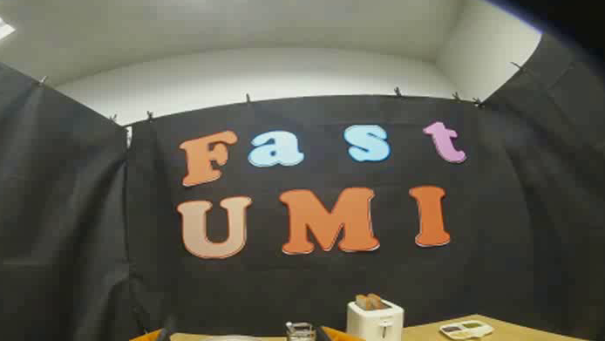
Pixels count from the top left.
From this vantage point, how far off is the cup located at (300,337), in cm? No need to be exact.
68 centimetres
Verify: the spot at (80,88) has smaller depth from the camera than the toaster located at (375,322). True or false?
false
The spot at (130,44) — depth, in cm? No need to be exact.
158 centimetres
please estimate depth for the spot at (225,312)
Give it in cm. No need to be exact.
94 centimetres
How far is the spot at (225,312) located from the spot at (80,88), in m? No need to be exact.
2.28 metres
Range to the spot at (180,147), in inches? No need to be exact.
50 inches
